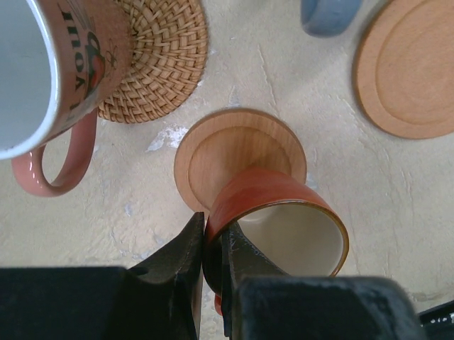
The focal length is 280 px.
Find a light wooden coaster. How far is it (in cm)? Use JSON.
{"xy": [235, 139], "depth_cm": 17.7}
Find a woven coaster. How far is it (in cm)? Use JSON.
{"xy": [169, 27], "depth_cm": 15.2}
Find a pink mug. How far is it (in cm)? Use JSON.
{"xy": [67, 49], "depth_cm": 7.7}
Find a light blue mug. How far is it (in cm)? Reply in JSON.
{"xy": [325, 18], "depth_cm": 8.7}
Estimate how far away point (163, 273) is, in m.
0.071
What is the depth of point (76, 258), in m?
0.238
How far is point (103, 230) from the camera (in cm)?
22.3
